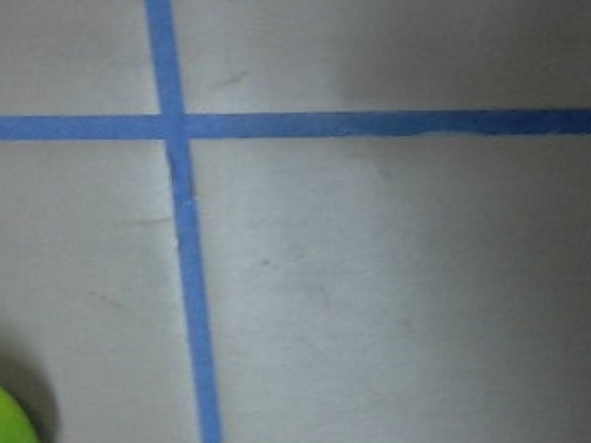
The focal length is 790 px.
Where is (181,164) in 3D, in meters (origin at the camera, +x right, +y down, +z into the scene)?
(-0.045, -0.023, 0.316)

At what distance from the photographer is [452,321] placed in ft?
1.065

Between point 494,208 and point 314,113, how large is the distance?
8.0cm

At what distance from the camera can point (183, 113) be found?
30.9cm

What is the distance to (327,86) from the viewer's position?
0.980 ft

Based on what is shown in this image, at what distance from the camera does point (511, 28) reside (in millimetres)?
284

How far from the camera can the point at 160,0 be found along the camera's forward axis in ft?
0.971

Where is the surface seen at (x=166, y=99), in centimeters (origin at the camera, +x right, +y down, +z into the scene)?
(-5.0, -4.7, 30.8)

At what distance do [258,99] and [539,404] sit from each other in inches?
6.85

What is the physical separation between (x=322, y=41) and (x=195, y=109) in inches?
2.22

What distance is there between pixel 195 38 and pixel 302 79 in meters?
0.043

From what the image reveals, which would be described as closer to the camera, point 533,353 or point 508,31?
point 508,31

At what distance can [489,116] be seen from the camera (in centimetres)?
29.5

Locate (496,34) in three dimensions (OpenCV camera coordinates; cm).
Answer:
(7.3, -6.8, 28.5)

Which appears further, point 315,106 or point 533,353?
point 533,353

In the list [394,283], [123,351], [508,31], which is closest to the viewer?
[508,31]

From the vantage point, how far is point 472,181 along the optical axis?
0.997 feet

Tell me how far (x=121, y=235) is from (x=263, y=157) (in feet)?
0.227

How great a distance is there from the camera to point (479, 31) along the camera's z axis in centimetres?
28.5

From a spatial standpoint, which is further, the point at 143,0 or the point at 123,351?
the point at 123,351

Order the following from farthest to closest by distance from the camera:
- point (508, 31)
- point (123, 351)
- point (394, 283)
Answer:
point (123, 351) > point (394, 283) > point (508, 31)

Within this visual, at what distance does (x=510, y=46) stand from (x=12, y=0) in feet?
0.614

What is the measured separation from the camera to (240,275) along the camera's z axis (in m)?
0.329
